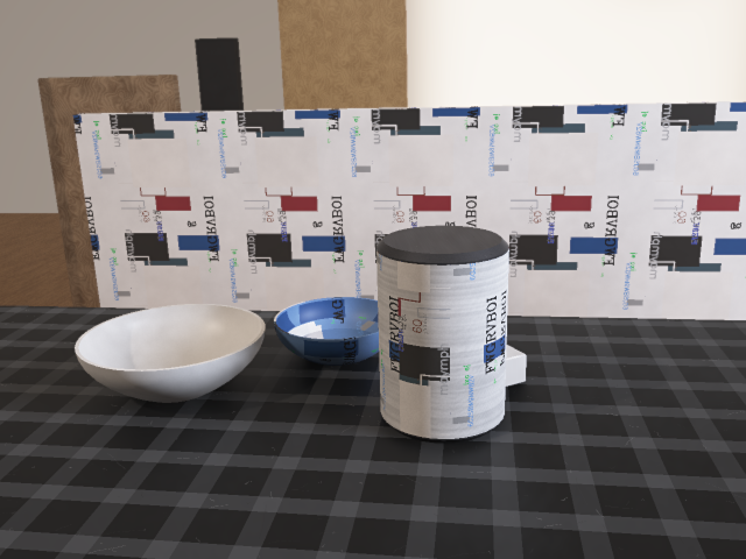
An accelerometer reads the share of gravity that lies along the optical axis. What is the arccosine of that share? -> 73°
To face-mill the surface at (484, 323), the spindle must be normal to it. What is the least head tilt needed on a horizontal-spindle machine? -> 0°
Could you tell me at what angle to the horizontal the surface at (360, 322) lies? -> 48°
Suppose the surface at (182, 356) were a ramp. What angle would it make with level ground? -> 34°
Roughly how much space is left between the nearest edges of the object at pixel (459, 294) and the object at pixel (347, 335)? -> 4 cm
